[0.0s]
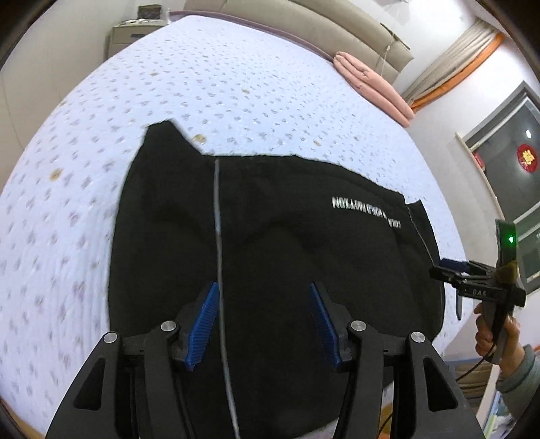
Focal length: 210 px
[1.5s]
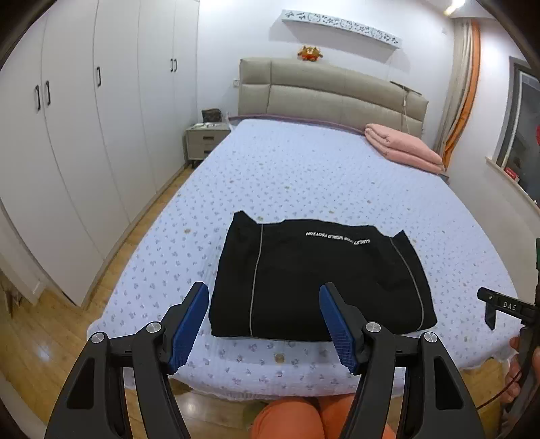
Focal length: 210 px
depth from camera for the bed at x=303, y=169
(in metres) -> Looks like 0.958 m.
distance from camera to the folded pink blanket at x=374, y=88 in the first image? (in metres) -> Its depth is about 1.003 m.
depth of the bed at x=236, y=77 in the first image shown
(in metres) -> The bed at x=236, y=77 in the first image shown sits about 0.417 m away.
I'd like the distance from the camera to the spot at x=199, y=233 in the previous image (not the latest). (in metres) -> Roughly 0.191 m from the viewpoint.
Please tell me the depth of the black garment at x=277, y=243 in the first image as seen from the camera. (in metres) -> 0.215 m or so.
